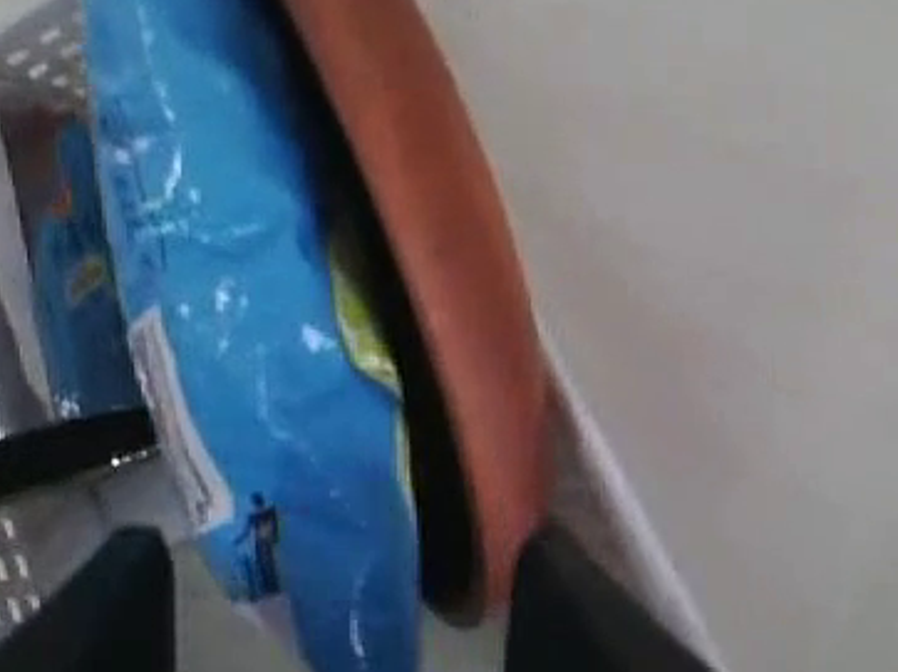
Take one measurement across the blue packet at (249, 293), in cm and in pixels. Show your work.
Physical span ≈ 2.7 cm
Endpoints: (130, 319), (355, 271)
Span in the image = √((355 - 130)² + (319 - 271)²) = 230 px
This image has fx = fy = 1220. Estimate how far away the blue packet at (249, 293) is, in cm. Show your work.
Depth = focal length · physical span / span in the image = 1220 · 2.7 / 230 = 14.3 cm
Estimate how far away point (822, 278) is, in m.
0.24
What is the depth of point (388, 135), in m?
0.14
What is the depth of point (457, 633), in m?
0.25
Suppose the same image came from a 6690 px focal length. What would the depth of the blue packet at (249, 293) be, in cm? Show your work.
Depth = focal length · physical span / span in the image = 6690 · 2.7 / 230 = 78.5 cm
